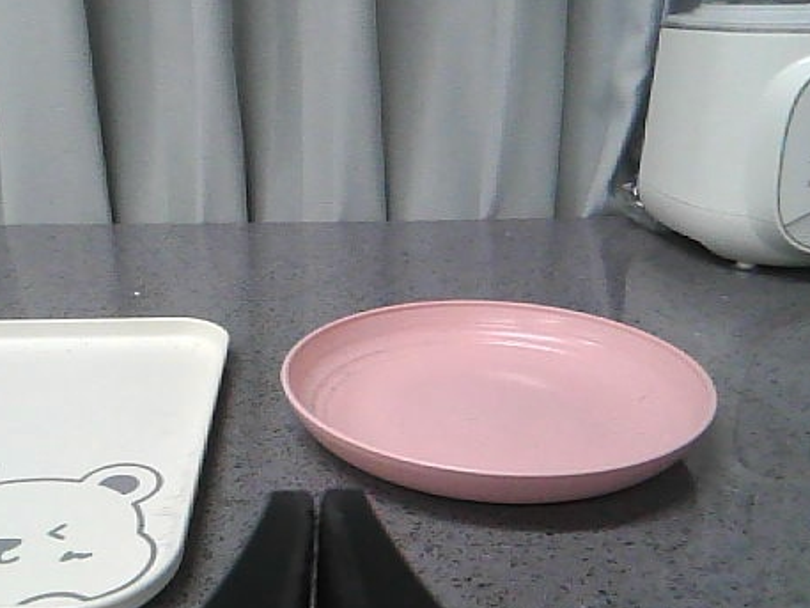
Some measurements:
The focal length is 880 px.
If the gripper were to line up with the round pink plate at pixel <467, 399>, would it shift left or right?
Right!
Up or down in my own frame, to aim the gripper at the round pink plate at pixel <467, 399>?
Shift down.
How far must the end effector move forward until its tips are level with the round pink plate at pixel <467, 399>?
It's 296 mm.
